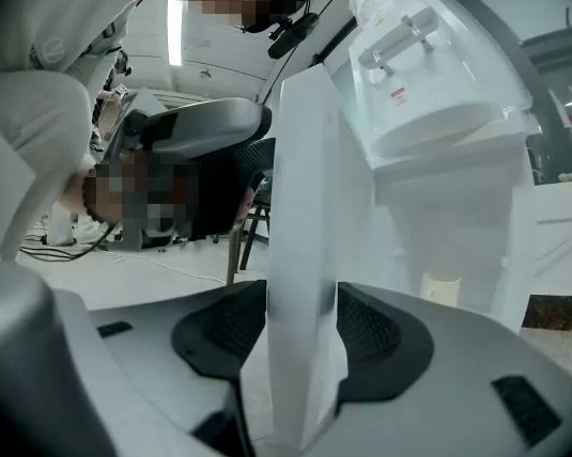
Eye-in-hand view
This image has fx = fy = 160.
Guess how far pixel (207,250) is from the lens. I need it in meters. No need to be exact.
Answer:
From the viewpoint of this photo, pixel (207,250) is 1.5 m away.
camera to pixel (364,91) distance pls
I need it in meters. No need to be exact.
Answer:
The estimated depth of pixel (364,91) from the camera is 0.3 m.
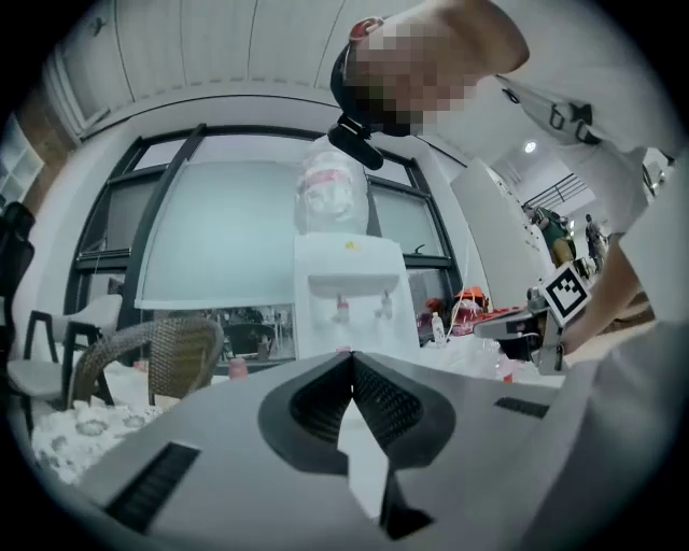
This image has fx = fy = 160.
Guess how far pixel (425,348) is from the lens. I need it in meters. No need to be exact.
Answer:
From the viewpoint of this photo, pixel (425,348) is 1.0 m away.
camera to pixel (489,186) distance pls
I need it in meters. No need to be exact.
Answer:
The estimated depth of pixel (489,186) from the camera is 1.1 m.
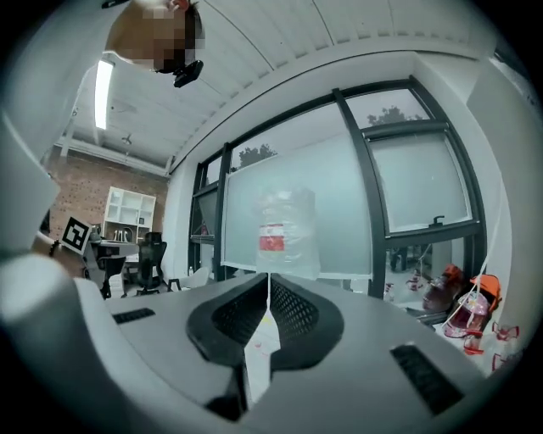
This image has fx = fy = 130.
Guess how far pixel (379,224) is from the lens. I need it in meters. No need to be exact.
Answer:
From the viewpoint of this photo, pixel (379,224) is 0.7 m away.
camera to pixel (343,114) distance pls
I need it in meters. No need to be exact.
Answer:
The estimated depth of pixel (343,114) from the camera is 1.0 m.
